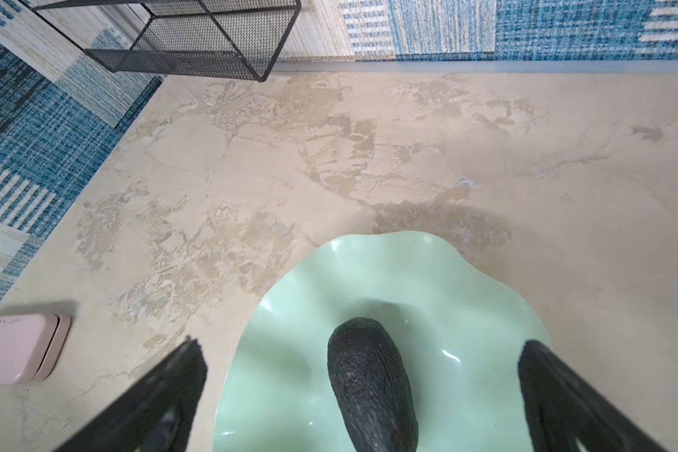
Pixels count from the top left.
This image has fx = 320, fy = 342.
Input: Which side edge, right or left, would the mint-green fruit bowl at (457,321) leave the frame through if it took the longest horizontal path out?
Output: left
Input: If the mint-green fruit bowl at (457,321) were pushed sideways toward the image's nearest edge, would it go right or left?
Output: right
